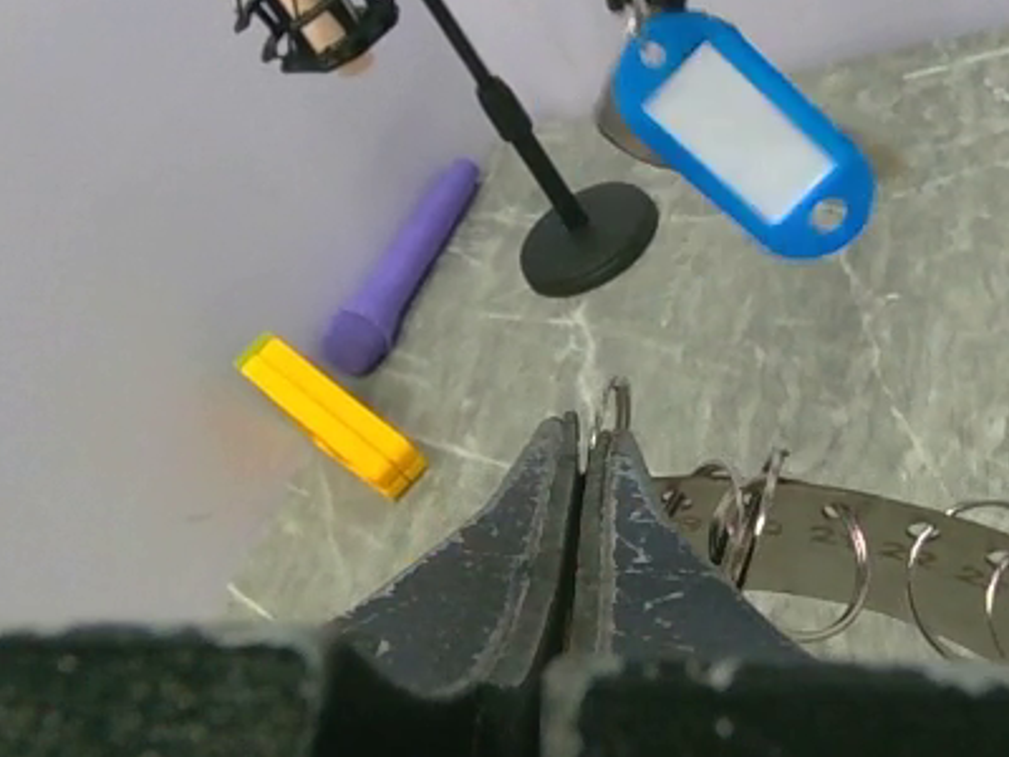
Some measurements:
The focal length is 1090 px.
Estimate the blue key at (x=717, y=112)'s real width, not how big it looks in the image.
Options: 21 mm | 77 mm | 148 mm | 40 mm
=> 21 mm
Range to the blue key at (x=717, y=112)?
Options: 164 mm | 332 mm | 81 mm
=> 164 mm
How long is the blue key at (x=717, y=112) physically?
Options: 30 mm | 67 mm | 45 mm | 21 mm
=> 45 mm
Let me know the depth of the purple cylinder at (x=369, y=316).
Options: 825 mm | 1541 mm
=> 825 mm
